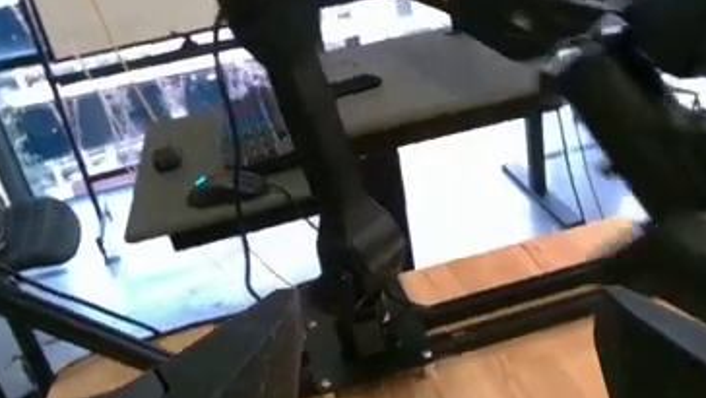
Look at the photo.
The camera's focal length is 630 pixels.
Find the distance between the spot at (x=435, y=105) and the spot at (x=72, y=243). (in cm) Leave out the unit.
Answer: 115.5
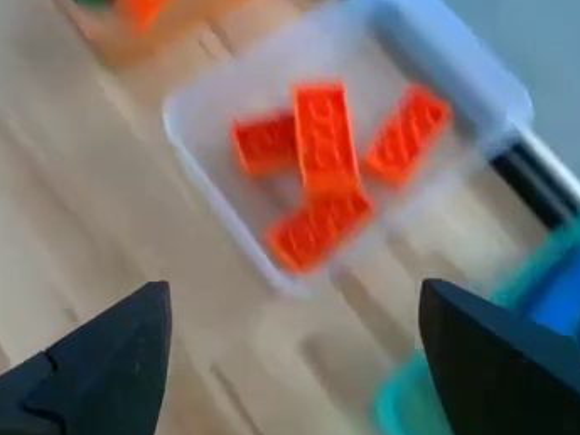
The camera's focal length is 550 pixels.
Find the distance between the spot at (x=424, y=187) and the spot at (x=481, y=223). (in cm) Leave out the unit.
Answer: 4.5
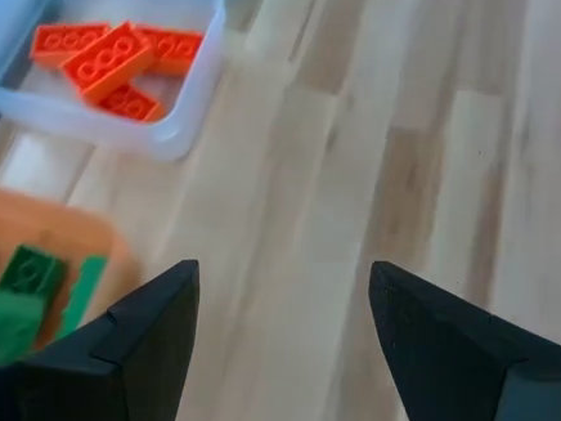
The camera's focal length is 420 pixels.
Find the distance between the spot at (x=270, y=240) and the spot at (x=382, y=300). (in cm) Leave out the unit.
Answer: 19.8
